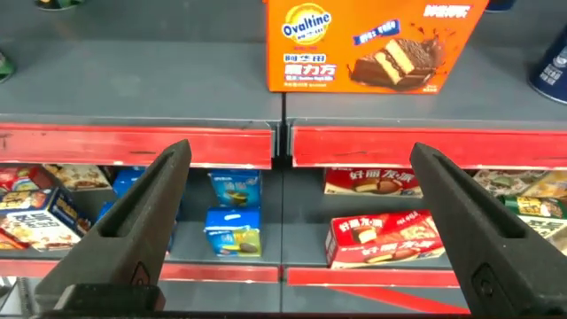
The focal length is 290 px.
Tell me how far into the scene the spot at pixel column 135, row 258 sits, measured from the camera.
a: 15.9cm b: 7.5cm c: 3.5cm
Answer: b
What's the z-distance of the spot at pixel column 561, row 140 from the camera?
a: 75.7cm b: 25.8cm c: 44.2cm
Answer: b
closest to cam between the spot at pixel column 446, row 29 and the spot at pixel column 30, row 159?
a: the spot at pixel column 446, row 29 b: the spot at pixel column 30, row 159
Answer: a
camera-to-spot at pixel column 109, row 47 minus camera-to-spot at pixel column 249, row 138?
a: 4.0cm b: 8.1cm
Answer: b
